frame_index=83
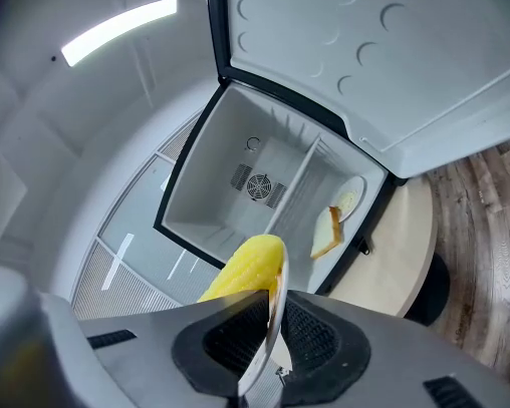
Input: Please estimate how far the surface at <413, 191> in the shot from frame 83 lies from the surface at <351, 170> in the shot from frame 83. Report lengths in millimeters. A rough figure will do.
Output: 167
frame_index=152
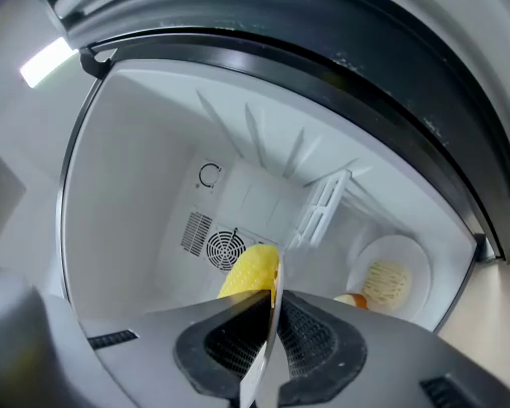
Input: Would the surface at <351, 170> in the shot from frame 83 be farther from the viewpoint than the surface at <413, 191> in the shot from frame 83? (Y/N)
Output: Y
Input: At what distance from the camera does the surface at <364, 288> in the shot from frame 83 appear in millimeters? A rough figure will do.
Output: 219
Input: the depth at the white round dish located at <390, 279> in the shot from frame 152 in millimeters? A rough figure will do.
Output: 138
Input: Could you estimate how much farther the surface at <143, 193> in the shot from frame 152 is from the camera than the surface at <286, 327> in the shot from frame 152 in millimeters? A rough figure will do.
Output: 120
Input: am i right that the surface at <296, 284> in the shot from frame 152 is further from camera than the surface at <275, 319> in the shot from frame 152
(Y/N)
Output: Y
